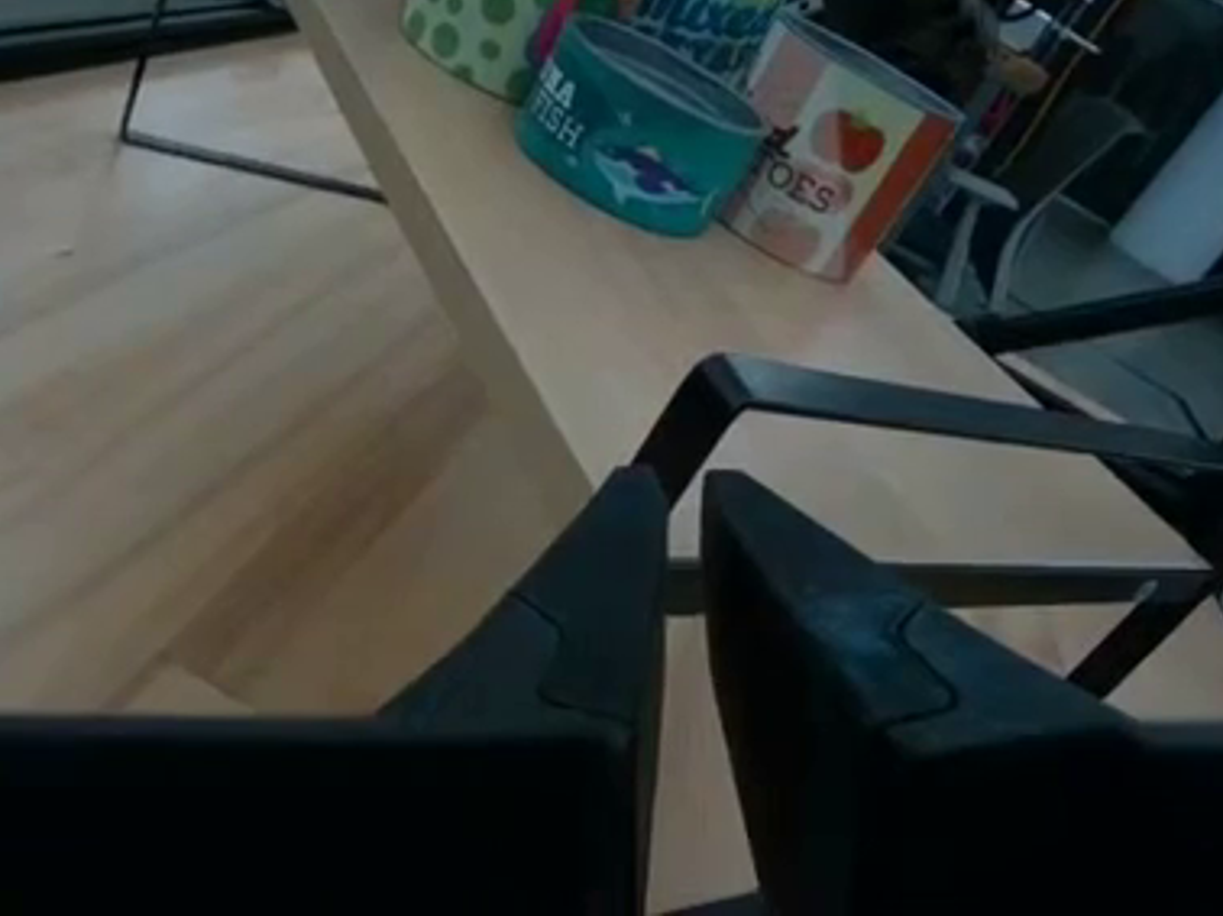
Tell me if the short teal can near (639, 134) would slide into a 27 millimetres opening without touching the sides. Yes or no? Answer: no
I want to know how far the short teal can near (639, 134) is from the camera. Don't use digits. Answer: two hundred fifty-nine millimetres
